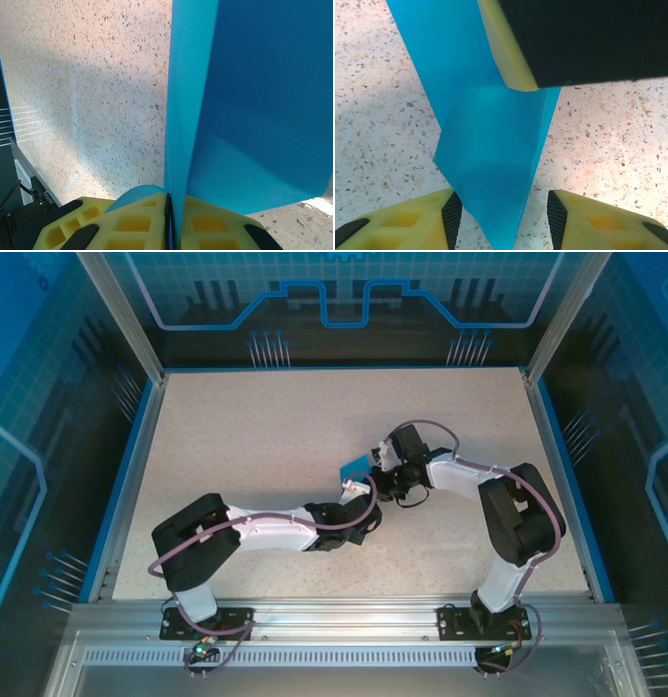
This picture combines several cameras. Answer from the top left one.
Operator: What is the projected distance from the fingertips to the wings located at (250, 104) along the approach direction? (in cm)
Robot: ~2.3cm
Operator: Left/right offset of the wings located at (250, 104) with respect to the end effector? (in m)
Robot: 0.037m right
